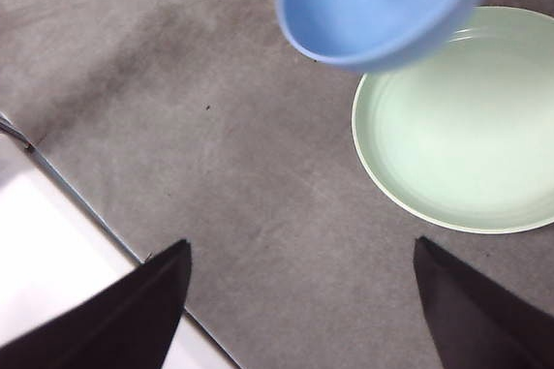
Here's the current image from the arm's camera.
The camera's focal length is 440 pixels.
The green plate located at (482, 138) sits 273 mm from the gripper's fingertips.
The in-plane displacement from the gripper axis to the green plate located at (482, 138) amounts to 145 mm to the right and 49 mm down.
